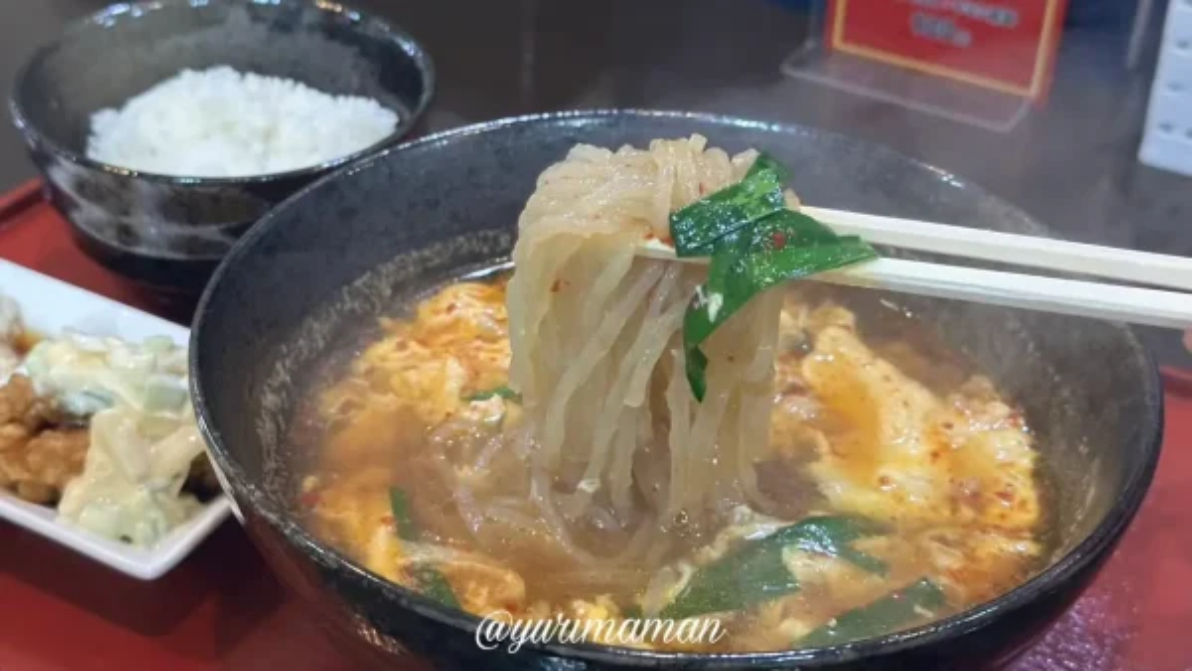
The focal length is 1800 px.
| the white steamed rice major axis length (cm) | 9.0 |
| viewer distance to the white steamed rice (cm) | 53.8 |
